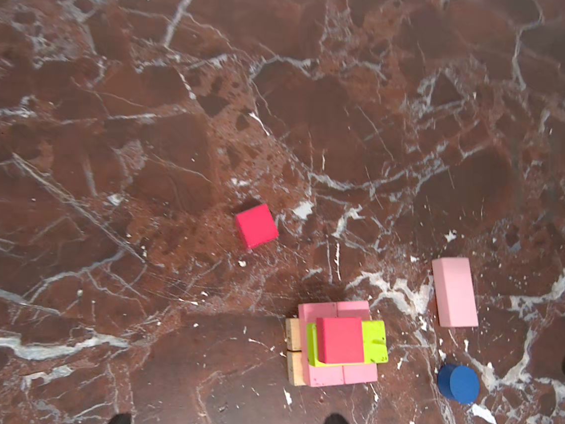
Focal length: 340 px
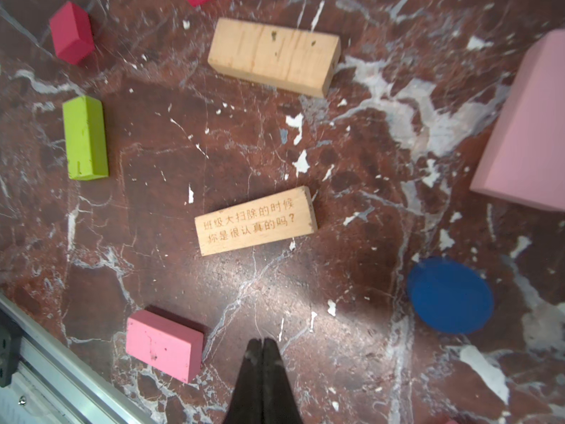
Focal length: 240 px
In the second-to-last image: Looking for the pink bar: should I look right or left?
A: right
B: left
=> A
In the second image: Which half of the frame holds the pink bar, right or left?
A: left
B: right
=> A
